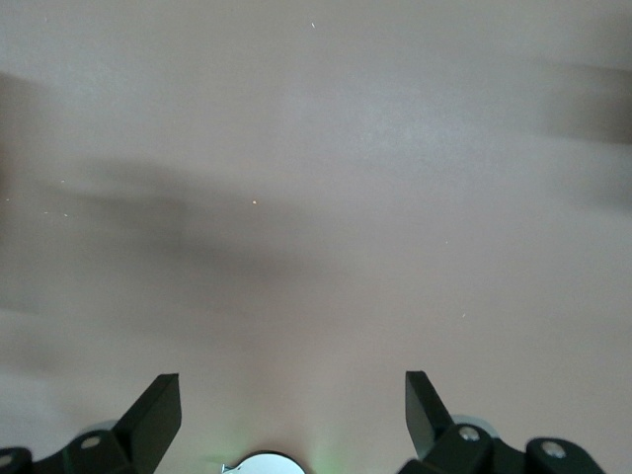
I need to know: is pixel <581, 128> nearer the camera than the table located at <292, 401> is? Yes.
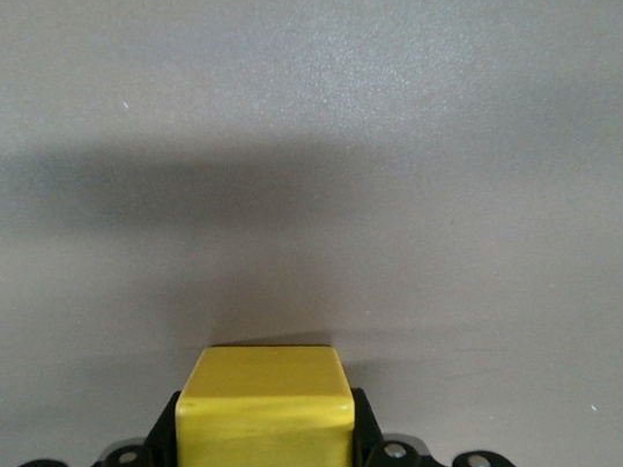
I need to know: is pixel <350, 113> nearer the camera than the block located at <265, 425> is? No.
